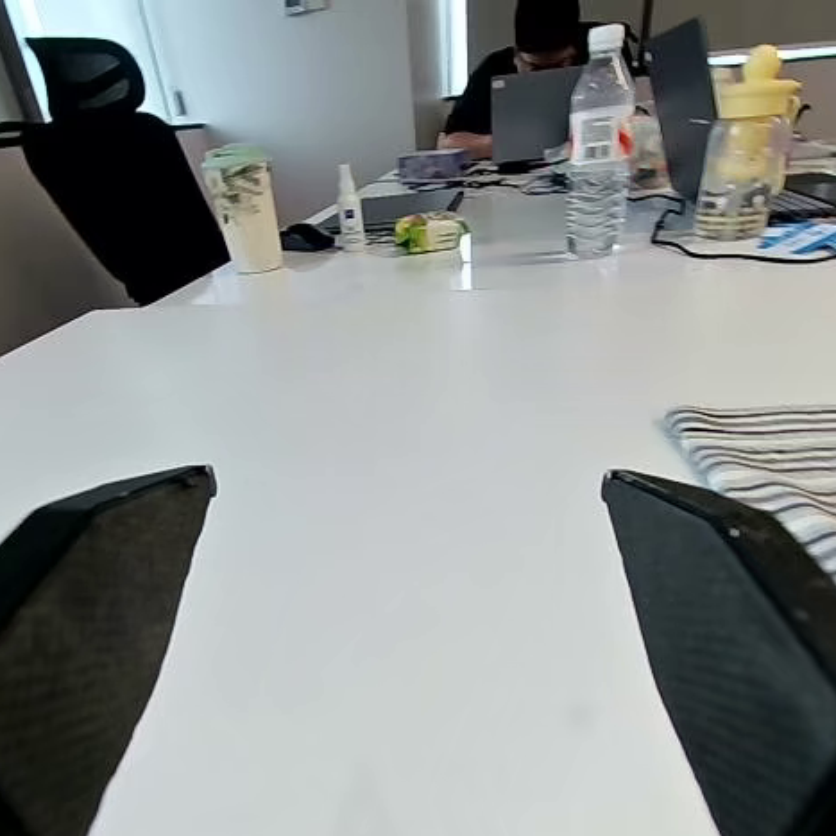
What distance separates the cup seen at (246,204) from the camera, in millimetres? 724
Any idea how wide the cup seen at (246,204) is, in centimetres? 7.9
